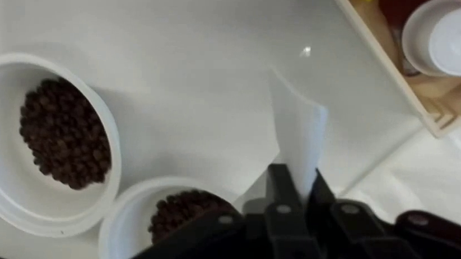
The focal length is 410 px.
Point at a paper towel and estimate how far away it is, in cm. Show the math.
Position in the image: (299, 113)
Edges: (276, 137), (324, 131)
Size in pixels = sqrt((324 - 276)^2 + (137 - 131)^2) = 48 px
Real size ≈ 1.9 cm
Depth = focal length * real size / size in pixels = 410 * 1.9 / 48 = 16.2 cm
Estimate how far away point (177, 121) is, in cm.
35.2
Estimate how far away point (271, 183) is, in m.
0.149
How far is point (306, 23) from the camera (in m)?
0.303
